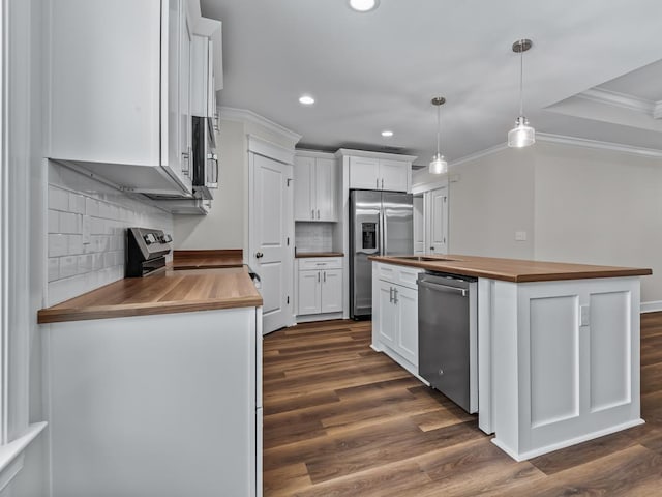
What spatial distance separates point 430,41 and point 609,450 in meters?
2.53

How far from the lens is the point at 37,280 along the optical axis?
910mm

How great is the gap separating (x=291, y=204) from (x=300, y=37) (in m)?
2.11

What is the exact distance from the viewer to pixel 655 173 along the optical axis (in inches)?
181

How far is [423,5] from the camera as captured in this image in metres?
1.79

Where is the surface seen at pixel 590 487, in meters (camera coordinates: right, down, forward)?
(1.10, 1.01, 1.36)

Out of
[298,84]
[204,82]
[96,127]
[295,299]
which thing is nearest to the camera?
[96,127]

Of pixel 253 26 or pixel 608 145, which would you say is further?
pixel 608 145

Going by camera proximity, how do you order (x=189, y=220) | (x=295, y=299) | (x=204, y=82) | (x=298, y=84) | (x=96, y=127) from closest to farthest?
1. (x=96, y=127)
2. (x=204, y=82)
3. (x=298, y=84)
4. (x=189, y=220)
5. (x=295, y=299)

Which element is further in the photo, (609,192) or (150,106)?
(609,192)

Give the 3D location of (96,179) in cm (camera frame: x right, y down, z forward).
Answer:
(-94, -28, 129)

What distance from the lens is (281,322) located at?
3.85 m

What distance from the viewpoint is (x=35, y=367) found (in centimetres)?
89

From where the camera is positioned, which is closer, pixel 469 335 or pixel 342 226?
pixel 469 335

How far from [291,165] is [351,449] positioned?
10.6 ft

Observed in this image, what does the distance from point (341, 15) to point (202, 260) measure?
2.32 m

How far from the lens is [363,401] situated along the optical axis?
2.11 m

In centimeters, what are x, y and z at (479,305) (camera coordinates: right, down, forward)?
(82, 32, 177)

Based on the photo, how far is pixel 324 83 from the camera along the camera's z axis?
2.70 meters

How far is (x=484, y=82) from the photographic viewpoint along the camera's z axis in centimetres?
265

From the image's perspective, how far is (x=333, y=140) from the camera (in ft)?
14.0

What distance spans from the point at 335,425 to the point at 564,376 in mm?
1229

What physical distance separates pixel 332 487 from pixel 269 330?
7.76 ft
